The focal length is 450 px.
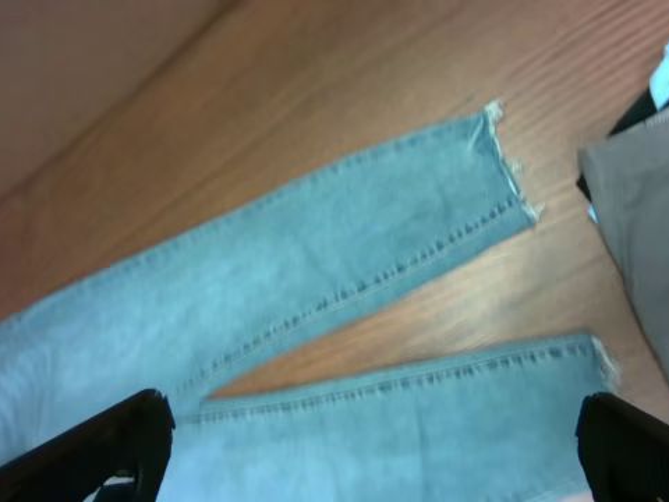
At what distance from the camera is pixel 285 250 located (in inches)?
20.04

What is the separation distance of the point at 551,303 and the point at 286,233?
282 millimetres

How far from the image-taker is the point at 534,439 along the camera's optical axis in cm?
39.6

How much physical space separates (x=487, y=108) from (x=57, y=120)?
1.707 feet

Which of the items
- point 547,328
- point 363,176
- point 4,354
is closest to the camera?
point 547,328

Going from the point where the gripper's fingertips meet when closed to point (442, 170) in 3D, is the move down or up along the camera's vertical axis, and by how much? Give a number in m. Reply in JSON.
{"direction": "up", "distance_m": 0.113}

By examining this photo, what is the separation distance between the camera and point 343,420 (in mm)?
475

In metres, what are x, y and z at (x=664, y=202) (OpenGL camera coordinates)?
(0.259, 0.038, -0.332)

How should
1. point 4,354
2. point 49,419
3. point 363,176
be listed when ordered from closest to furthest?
point 363,176 < point 49,419 < point 4,354

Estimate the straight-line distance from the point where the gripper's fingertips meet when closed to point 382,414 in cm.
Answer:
38.8

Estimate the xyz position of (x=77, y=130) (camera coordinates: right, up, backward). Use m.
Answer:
(-0.342, 0.162, -0.633)

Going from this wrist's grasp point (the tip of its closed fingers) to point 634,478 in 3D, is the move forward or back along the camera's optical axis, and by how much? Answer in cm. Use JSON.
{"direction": "back", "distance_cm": 2.1}

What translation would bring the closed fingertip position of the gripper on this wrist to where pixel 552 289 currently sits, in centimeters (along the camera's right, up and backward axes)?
(18.9, 0.0, -29.9)

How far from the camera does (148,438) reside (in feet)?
0.294

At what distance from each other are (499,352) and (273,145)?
326 mm

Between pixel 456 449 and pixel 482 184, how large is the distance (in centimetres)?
25.5

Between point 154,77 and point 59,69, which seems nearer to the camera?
point 59,69

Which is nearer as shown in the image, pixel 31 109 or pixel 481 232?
pixel 481 232

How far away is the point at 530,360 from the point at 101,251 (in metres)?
0.545

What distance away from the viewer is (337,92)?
48.8 centimetres

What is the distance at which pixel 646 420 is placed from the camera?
7.2cm

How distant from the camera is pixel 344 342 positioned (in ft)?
1.563

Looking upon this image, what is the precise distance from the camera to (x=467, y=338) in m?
0.424

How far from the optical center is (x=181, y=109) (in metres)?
0.576

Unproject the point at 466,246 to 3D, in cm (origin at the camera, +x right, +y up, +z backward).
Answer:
(12.7, 0.5, -42.7)

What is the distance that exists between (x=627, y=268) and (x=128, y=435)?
0.381 metres

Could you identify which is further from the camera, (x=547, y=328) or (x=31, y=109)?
(x=31, y=109)
